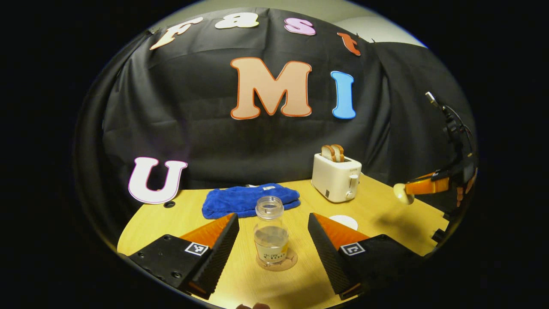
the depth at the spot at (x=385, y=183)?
about 63 cm
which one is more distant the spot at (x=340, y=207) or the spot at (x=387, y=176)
the spot at (x=387, y=176)
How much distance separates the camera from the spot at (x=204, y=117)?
about 45 cm
